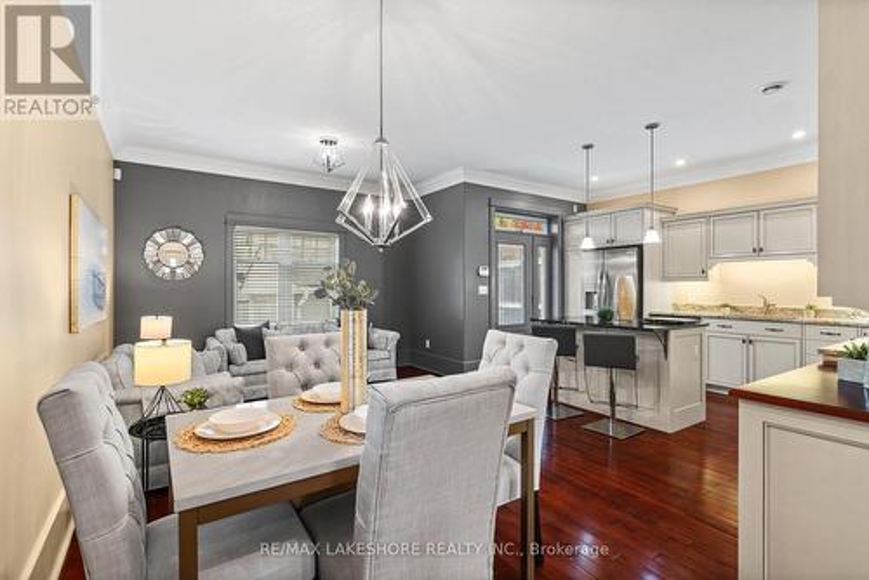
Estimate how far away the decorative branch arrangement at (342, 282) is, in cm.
177.4
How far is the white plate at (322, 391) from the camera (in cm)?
196.7
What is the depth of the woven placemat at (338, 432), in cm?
152.9
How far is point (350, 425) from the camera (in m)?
1.58
